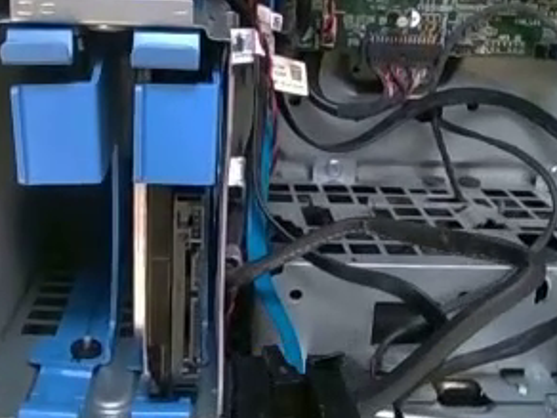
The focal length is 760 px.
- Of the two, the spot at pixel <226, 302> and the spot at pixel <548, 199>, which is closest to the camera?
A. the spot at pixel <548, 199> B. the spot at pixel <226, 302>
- B.
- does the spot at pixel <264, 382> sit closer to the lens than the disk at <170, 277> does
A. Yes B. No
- A.
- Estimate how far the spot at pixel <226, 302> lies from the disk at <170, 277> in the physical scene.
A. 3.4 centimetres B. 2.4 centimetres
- B.
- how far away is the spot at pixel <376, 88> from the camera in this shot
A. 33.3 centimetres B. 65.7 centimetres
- A.
